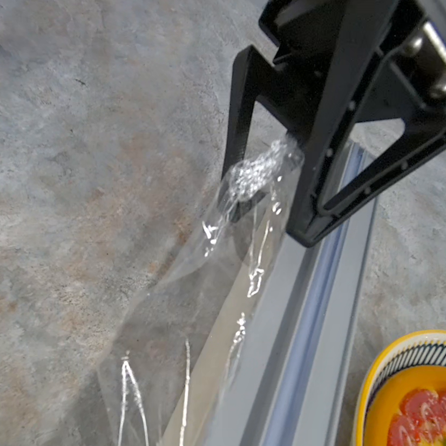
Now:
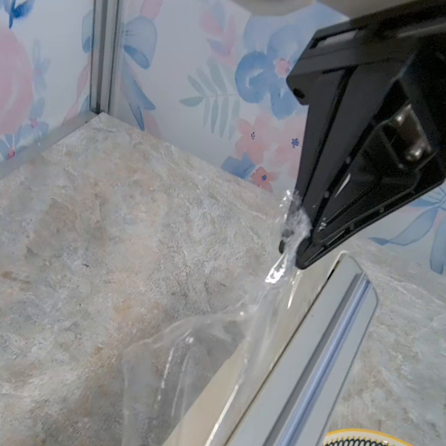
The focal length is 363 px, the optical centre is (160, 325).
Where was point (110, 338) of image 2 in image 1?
[115, 182]
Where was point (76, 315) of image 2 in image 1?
[67, 143]
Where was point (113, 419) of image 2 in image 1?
[119, 288]
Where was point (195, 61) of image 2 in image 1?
out of view
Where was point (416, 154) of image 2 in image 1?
moved
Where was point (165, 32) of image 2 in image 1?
out of view
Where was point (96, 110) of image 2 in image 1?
out of view
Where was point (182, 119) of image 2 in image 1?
out of view
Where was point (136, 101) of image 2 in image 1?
out of view
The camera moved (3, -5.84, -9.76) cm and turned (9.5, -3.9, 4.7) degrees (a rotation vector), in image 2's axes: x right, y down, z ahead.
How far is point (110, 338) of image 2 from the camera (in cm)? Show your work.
Match in image 1: (115, 182)
Lens distortion: small, but non-square pixels can throw off triangulation
Depth by eye ≈ 35.4 cm
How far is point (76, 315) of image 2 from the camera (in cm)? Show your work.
Match in image 1: (67, 143)
Lens distortion: small, but non-square pixels can throw off triangulation
Depth by eye ≈ 36.1 cm
